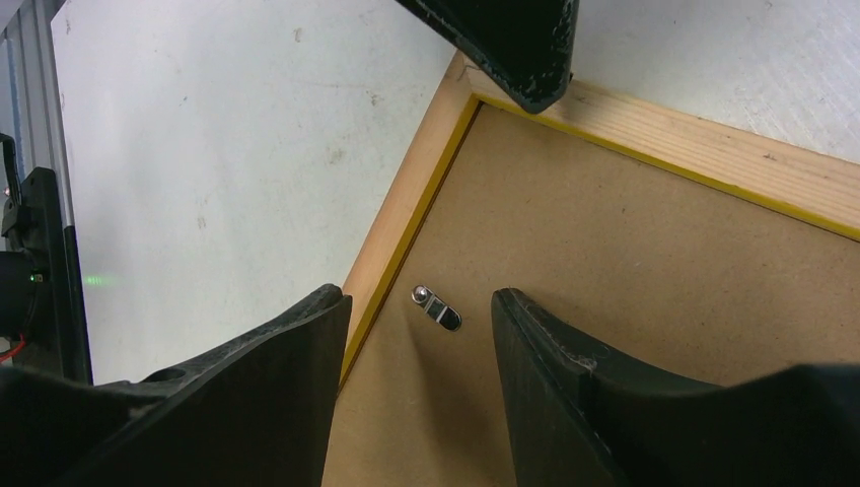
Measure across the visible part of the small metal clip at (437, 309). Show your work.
True size ≈ 2.3 cm
Edge pixels: (413, 289), (458, 327)
Apparent size = sqrt((458 - 413)^2 + (327 - 289)^2) = 59 px
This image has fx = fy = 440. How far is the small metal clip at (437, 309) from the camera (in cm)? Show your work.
Distance from the camera = focal length * true size / apparent size = 440 * 2.3 / 59 = 17.2 cm
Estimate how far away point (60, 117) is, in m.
0.369
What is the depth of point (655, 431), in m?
0.048
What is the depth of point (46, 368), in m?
0.312
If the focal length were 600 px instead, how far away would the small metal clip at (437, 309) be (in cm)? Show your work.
Distance from the camera = focal length * true size / apparent size = 600 * 2.3 / 59 = 23.4 cm
